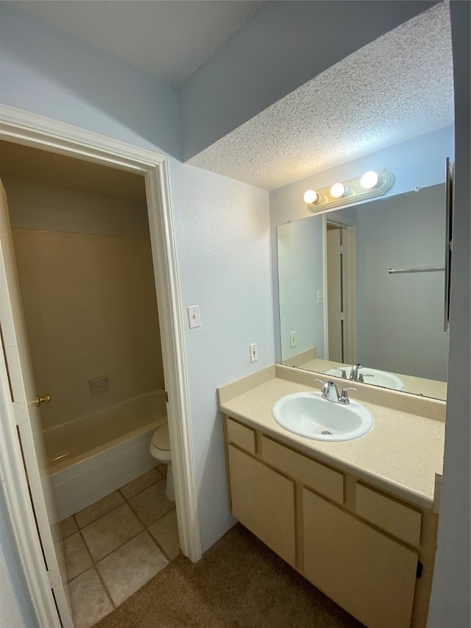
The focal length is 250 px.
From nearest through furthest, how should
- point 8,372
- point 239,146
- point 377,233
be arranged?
point 8,372 < point 239,146 < point 377,233

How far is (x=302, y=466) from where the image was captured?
43.6 inches

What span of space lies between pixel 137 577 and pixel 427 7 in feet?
7.94

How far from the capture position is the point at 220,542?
5.01ft

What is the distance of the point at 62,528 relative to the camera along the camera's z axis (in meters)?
1.66

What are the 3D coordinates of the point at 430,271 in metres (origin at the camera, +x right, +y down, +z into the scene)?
(0.92, -0.20, 1.20)

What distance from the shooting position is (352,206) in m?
1.38

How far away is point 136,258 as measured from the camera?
267cm

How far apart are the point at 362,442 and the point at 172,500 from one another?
1497mm

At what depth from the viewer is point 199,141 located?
3.74 feet

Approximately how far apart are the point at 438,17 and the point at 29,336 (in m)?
2.71

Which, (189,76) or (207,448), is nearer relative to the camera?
(189,76)

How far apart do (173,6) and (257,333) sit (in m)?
1.44

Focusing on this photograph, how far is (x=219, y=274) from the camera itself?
1.42 meters

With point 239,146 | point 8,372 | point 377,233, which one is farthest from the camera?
point 377,233

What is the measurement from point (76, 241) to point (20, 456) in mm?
1936

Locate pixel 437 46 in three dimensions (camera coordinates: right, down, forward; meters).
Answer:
(0.53, -0.70, 0.66)

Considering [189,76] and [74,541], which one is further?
[74,541]

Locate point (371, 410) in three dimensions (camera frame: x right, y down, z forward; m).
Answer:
(0.68, 0.48, 1.28)

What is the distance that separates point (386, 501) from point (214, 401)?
871mm

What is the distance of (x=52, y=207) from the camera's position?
6.97ft

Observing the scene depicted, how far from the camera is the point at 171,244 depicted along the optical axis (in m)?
1.20

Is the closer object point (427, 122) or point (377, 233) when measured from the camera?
point (427, 122)
